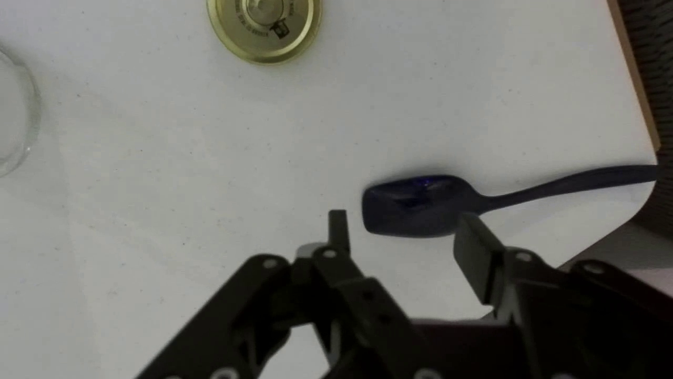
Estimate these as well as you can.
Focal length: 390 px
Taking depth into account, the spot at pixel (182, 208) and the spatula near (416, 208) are 0.17 m apart.
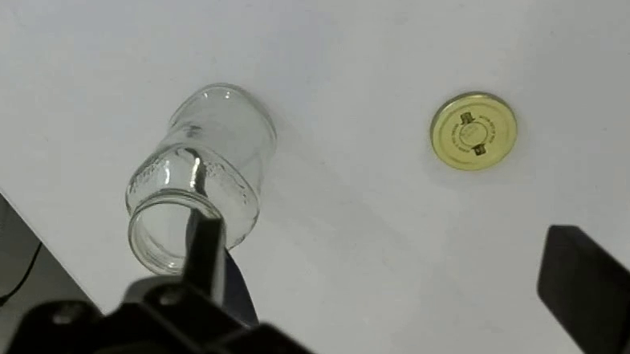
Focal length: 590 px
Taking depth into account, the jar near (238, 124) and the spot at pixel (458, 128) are 0.17 m apart.
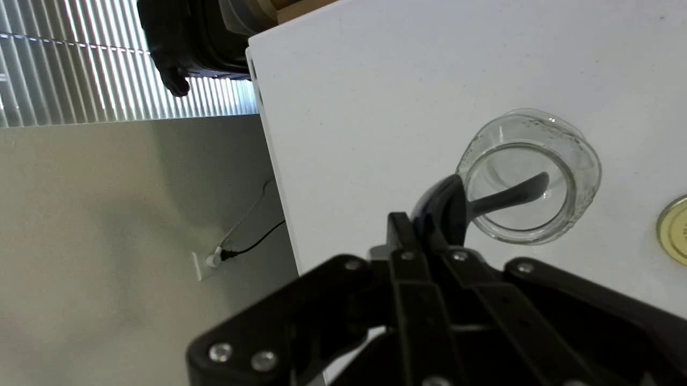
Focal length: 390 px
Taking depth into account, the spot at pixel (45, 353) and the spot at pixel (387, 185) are 0.62 m apart.
